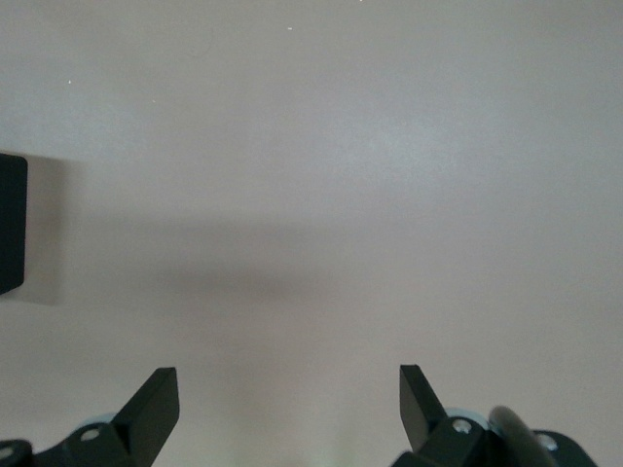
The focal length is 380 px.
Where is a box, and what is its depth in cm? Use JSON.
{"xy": [11, 223], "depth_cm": 59.0}
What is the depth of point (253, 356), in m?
0.654
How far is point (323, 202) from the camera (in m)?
0.608
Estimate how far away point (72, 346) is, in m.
0.669
